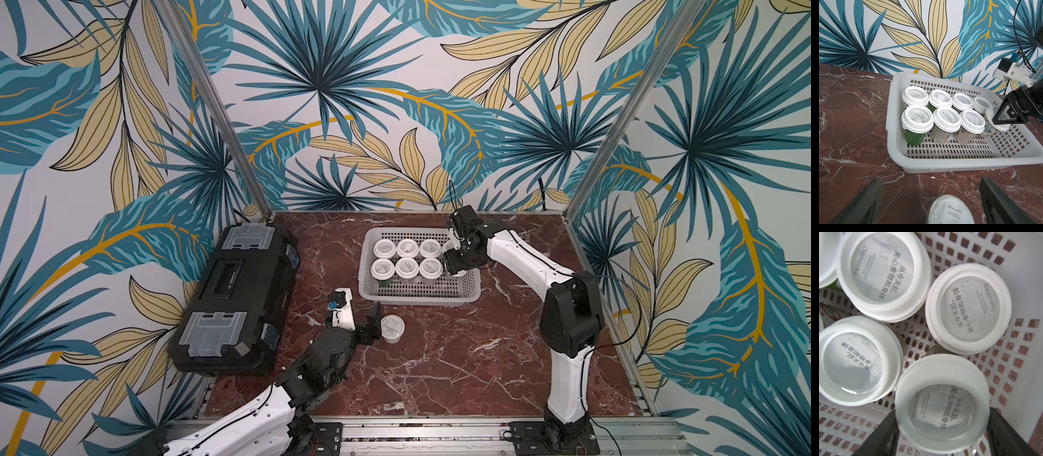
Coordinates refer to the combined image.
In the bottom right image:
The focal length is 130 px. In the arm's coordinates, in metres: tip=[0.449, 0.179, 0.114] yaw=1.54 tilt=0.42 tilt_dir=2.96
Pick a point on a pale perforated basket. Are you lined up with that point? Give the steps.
Pale perforated basket: at (1039, 290)
Where the gripper would land: (944, 413)
Error right in the image: about 0.072 m
Error up in the image: about 0.087 m
Image right, in the arm's axes = (cos(yaw), sin(yaw)) = (cos(1.54), sin(1.54)) = (0.031, 1.000)
Image up, in the arm's axes = (-sin(yaw), cos(yaw)) = (-1.000, 0.031)
Move = error right * image right + error up * image up = 0.072 * (0.031, 1.000) + 0.087 * (-1.000, 0.031) = (-0.085, 0.075) m
New position = tip + move = (0.449, 0.179) + (-0.085, 0.075) = (0.364, 0.254) m
Length of the move = sqrt((-0.085)^2 + 0.075^2) = 0.113 m
Lined up (within 0.02 m)? 0.113 >= 0.02, so no
